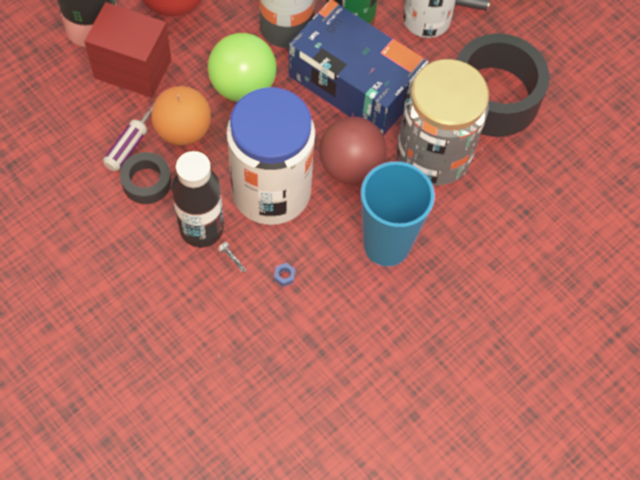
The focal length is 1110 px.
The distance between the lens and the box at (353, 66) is 1137 millimeters.
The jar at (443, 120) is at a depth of 1041 millimeters.
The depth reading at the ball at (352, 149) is 1092 millimeters.
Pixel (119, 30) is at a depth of 1137 millimeters.
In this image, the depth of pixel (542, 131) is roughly 1185 millimeters.
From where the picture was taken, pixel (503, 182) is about 1156 millimeters away.
